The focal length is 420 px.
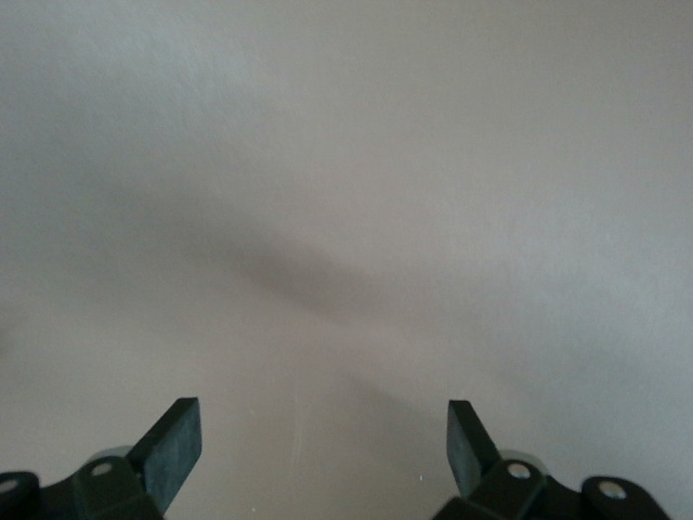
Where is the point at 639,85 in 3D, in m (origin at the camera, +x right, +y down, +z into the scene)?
(0.156, -0.097, 0.224)

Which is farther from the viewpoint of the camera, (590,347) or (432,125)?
(590,347)

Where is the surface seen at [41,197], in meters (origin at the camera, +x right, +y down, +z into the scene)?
(-0.180, -0.039, 0.243)

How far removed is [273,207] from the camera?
24.1 centimetres

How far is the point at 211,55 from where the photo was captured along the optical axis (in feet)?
0.745

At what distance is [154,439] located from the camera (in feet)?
0.394

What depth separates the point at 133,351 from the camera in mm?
259

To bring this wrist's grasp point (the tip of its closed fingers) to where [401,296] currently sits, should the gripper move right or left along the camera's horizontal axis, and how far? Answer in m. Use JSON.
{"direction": "right", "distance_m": 0.041}

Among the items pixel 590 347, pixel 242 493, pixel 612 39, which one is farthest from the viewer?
pixel 242 493

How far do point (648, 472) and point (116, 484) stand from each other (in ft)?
1.005

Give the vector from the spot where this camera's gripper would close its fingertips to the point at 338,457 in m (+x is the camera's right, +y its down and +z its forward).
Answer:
(0.003, 0.062, 0.104)

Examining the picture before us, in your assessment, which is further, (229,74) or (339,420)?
(339,420)

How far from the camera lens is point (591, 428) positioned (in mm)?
260

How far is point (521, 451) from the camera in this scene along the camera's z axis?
264 mm

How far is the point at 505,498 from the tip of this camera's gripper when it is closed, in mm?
85

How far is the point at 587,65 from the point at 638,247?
105mm

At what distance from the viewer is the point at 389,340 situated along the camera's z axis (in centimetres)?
25.3

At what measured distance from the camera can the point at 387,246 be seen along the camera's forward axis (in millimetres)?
243

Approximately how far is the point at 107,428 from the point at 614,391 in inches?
12.61

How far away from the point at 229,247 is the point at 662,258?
251 mm

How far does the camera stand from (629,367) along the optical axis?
9.92 inches

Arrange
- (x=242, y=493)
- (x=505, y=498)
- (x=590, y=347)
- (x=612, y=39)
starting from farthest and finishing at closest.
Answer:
(x=242, y=493) > (x=590, y=347) > (x=612, y=39) > (x=505, y=498)

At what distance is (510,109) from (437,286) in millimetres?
105

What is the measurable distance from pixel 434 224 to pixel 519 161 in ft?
0.189

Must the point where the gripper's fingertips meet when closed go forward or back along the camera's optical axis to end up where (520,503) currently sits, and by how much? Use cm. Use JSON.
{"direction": "back", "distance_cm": 7.2}

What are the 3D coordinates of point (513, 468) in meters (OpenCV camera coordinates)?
(0.042, 0.052, 0.106)

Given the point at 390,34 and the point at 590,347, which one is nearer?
the point at 390,34
